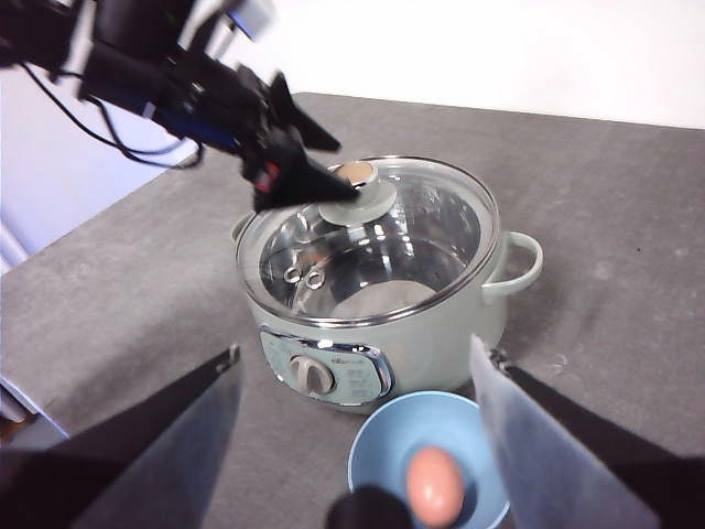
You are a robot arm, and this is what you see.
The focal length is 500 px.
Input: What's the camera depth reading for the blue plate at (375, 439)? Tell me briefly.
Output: From where the picture was taken, the blue plate at (375, 439) is about 39.3 cm away.
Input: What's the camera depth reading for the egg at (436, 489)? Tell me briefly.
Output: From where the picture was taken, the egg at (436, 489) is about 36.0 cm away.
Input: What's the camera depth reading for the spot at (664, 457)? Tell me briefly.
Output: From where the picture was taken, the spot at (664, 457) is about 8.0 cm away.
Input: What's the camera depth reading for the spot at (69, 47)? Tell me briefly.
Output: From where the picture was taken, the spot at (69, 47) is about 31.4 cm away.
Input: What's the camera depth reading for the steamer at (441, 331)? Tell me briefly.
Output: From where the picture was taken, the steamer at (441, 331) is about 38.4 cm away.
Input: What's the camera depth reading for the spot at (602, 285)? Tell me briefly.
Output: From where the picture was taken, the spot at (602, 285) is about 52.3 cm away.
